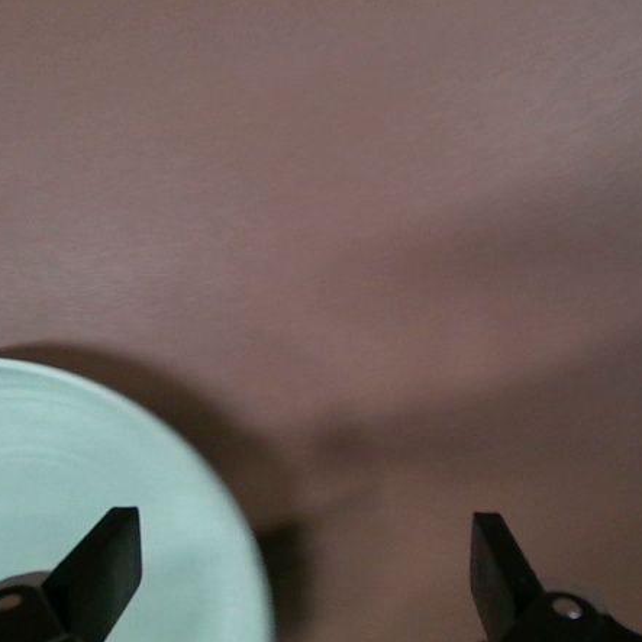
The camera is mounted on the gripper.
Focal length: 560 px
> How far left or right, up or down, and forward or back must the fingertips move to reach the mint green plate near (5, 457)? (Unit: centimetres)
12.2 cm to the left / 0.6 cm up / 5.5 cm forward
